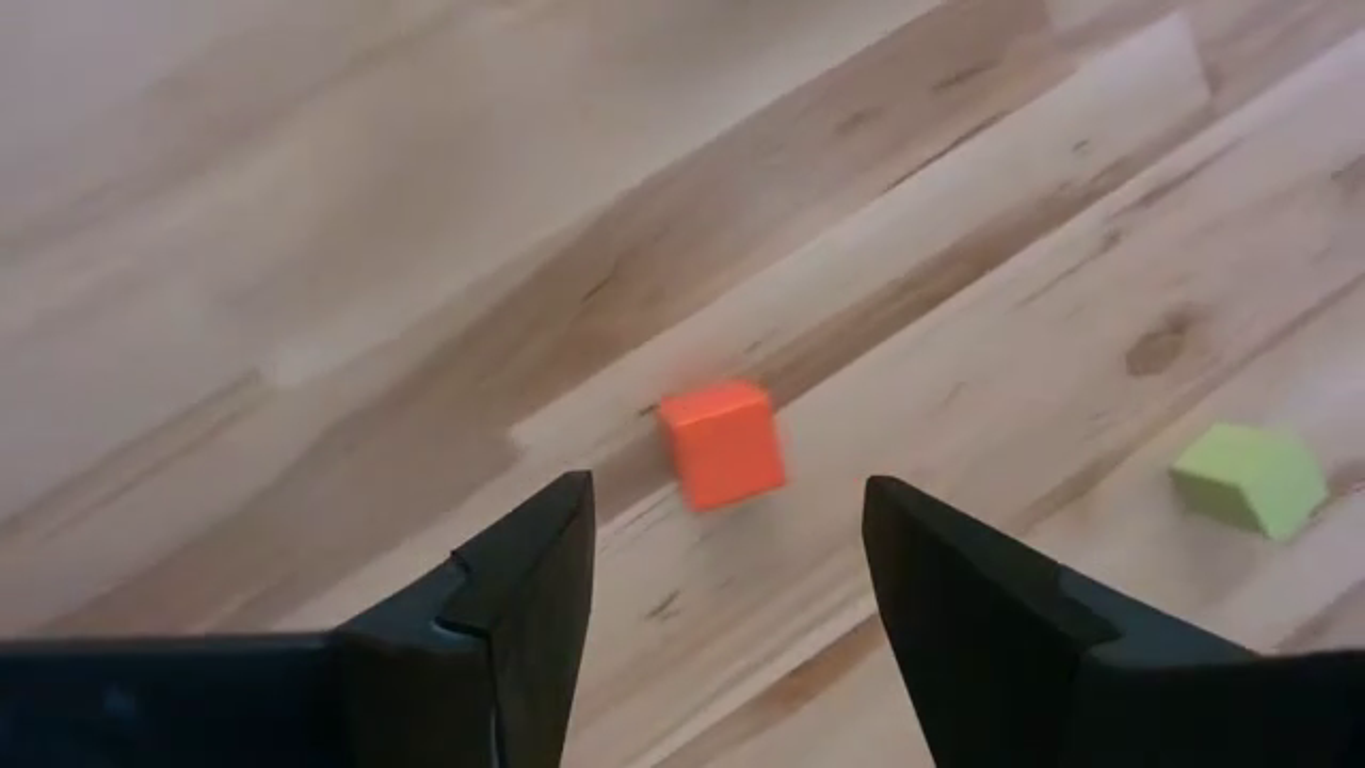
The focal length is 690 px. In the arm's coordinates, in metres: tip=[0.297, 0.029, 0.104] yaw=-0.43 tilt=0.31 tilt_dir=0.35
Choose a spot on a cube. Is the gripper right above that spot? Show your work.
Cube: pixel (719, 440)
Spot straight below the gripper: (642, 404)
Error right in the image ≈ 0.019 m
Error up in the image ≈ -0.008 m
Image right, in the arm's axes = (cos(yaw), sin(yaw)) = (cos(-0.43), sin(-0.43)) = (0.909, -0.417)
Image up, in the arm's axes = (-sin(yaw), cos(yaw)) = (0.417, 0.909)
Move = error right × image right + error up × image up = 0.019 × (0.909, -0.417) + (-0.008) × (0.417, 0.909) = (0.014, -0.015) m
Target = tip + move = (0.297, 0.029) + (0.014, -0.015) = (0.311, 0.014) m
Length of the move = √(0.014² + (-0.015)²) = 0.021 m
Lined up (within 0.02 m)? 0.021 ≥ 0.02, so no
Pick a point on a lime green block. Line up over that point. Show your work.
Lime green block: pixel (1253, 474)
Spot straight below the gripper: (642, 404)
Error right in the image ≈ 0.224 m
Error up in the image ≈ -0.032 m
Image right, in the arm's axes = (cos(yaw), sin(yaw)) = (cos(-0.43), sin(-0.43)) = (0.909, -0.417)
Image up, in the arm's axes = (-sin(yaw), cos(yaw)) = (0.417, 0.909)
Move = error right × image right + error up × image up = 0.224 × (0.909, -0.417) + (-0.032) × (0.417, 0.909) = (0.190, -0.122) m
Target = tip + move = (0.297, 0.029) + (0.190, -0.122) = (0.487, -0.093) m
Length of the move = √(0.190² + (-0.122)²) = 0.226 m
Lined up before moving (within 0.02 m)? 0.226 ≥ 0.02, so no
